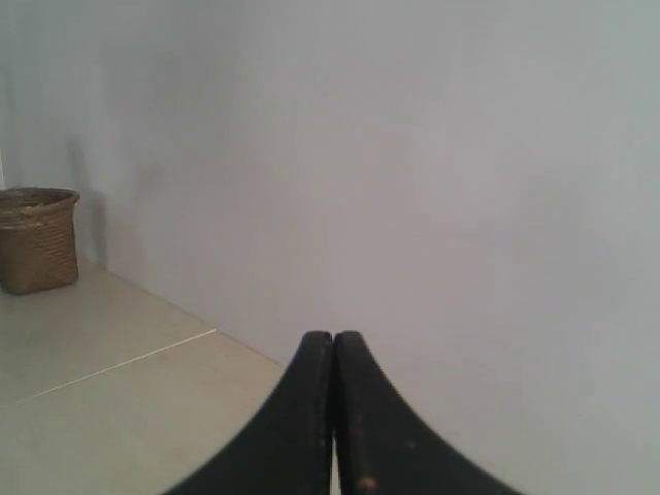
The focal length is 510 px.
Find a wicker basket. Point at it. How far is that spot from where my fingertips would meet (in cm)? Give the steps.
Where the fingertips would meet: at (335, 371), depth ≈ 12.0 cm
Wicker basket: at (38, 237), depth ≈ 104.2 cm
Ahead = object depth - fingertip depth = 104.2 - 12.0 = 92.2 cm
Right of the fingertips ≈ -59.0 cm
Down from the fingertips ≈ -1.4 cm
Distance = √(ahead² + right² + down²) = √(92.2² + (-59.0)² + (-1.4)²) = 109.5 cm
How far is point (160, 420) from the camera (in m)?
0.711
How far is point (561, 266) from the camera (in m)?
0.495
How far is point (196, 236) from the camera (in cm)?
90.3
